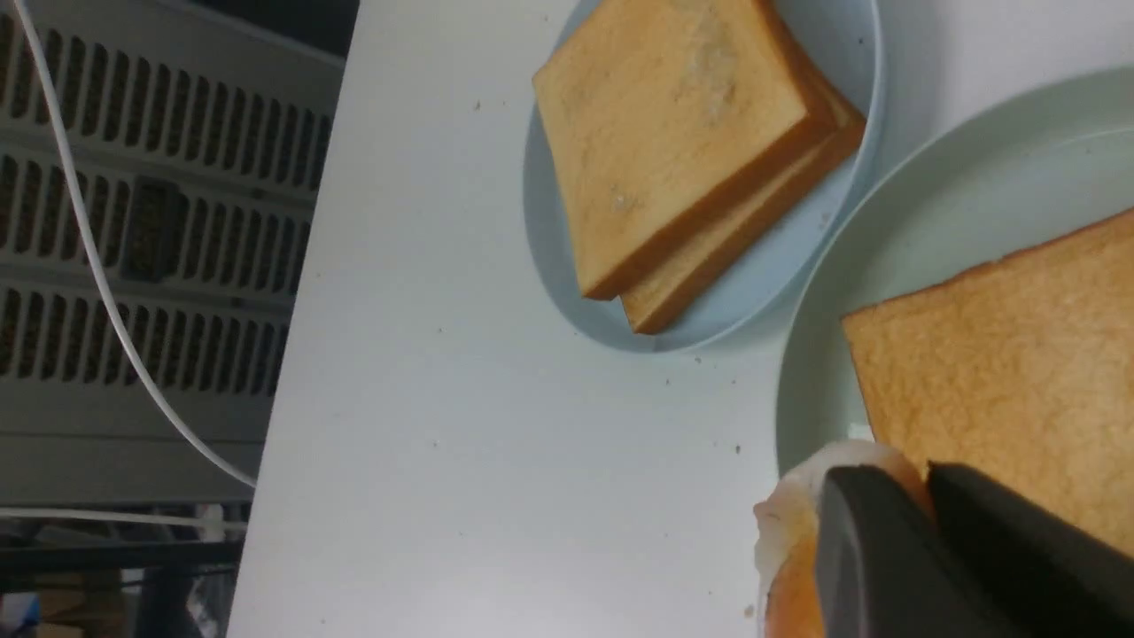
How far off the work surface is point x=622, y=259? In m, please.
0.039 m
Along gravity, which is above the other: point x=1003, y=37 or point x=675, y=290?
point x=675, y=290
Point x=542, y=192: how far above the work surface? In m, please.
0.016 m
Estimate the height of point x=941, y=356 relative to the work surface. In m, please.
0.020 m
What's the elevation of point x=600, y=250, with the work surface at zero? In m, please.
0.039 m
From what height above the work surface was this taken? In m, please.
0.252 m
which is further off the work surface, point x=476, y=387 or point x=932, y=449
point x=932, y=449
